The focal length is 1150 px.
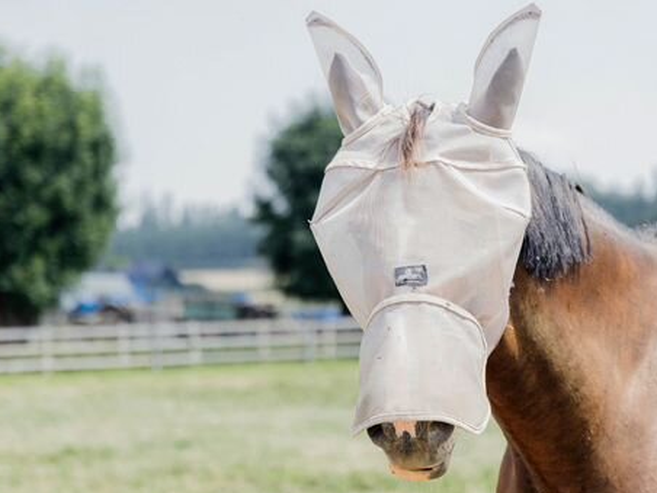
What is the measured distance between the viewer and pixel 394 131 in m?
2.09

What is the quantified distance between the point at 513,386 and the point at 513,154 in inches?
17.5

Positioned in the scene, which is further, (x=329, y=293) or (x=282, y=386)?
(x=329, y=293)

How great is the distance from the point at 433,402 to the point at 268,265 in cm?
3388

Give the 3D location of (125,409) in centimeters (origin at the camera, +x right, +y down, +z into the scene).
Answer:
(-236, 190, 1348)

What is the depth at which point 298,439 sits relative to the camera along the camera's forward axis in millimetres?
10366

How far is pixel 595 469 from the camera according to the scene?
222cm

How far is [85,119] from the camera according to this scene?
28034 mm

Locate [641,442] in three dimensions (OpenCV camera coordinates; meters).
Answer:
(0.61, 0.38, 2.23)

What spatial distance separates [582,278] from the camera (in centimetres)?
228

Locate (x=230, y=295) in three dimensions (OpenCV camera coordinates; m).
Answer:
(-3.50, 1.77, 41.38)

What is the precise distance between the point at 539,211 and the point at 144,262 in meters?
42.6

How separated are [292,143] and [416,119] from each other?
3236 centimetres

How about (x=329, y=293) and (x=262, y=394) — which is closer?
(x=262, y=394)

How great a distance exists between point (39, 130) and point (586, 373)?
2622cm

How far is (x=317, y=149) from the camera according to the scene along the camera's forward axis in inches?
1316

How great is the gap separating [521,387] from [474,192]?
1.41 ft

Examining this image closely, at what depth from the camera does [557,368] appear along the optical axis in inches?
87.2

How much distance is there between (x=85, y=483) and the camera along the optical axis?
26.6ft

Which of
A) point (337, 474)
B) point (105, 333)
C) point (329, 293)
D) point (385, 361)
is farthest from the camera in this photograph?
point (329, 293)

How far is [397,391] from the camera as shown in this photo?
1831mm

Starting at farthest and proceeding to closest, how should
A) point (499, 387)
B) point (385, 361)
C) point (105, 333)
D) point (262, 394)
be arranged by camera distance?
point (105, 333), point (262, 394), point (499, 387), point (385, 361)
